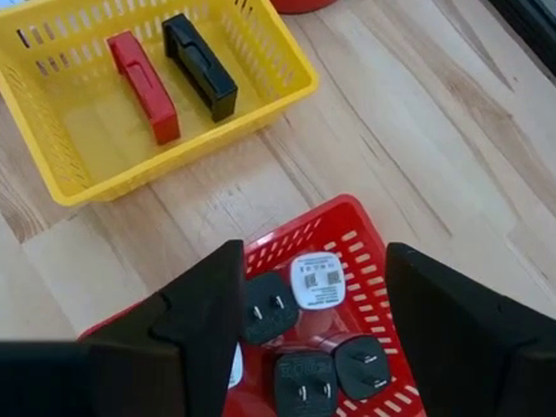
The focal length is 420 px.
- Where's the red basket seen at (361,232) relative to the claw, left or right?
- Right.
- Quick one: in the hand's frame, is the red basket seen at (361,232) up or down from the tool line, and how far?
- Down by 4.6 cm.
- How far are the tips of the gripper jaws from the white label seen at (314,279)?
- Approximately 12.1 cm.
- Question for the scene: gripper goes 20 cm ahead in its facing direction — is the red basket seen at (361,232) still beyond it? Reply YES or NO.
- NO.
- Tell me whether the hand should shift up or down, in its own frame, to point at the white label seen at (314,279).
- Down.
